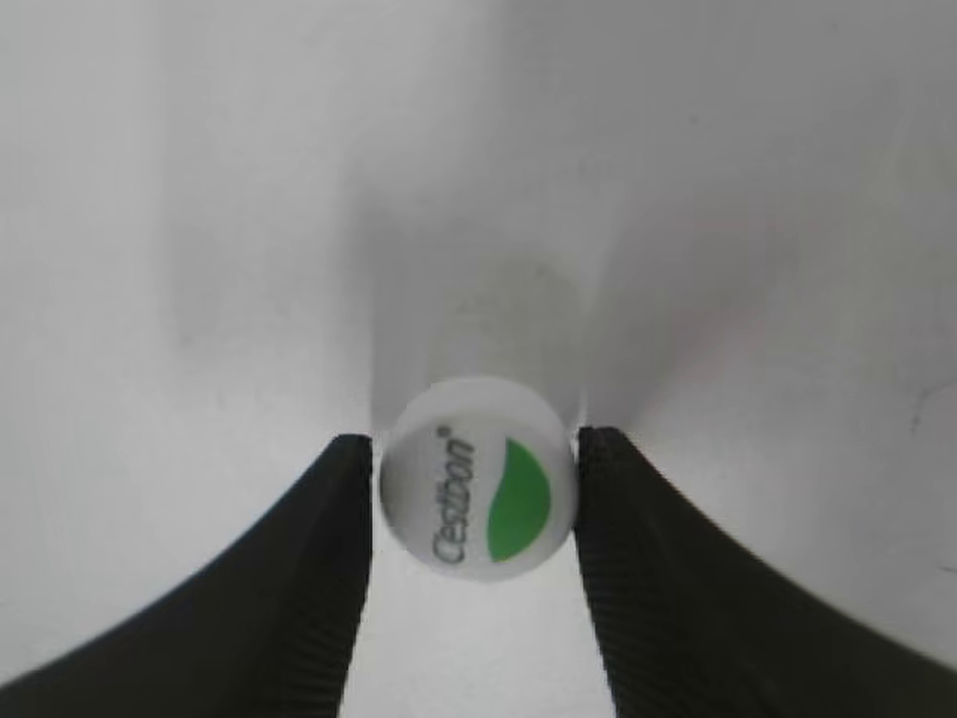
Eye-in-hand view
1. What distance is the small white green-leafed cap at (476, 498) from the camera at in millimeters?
about 109 millimetres
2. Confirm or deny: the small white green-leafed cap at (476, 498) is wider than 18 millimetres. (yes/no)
yes
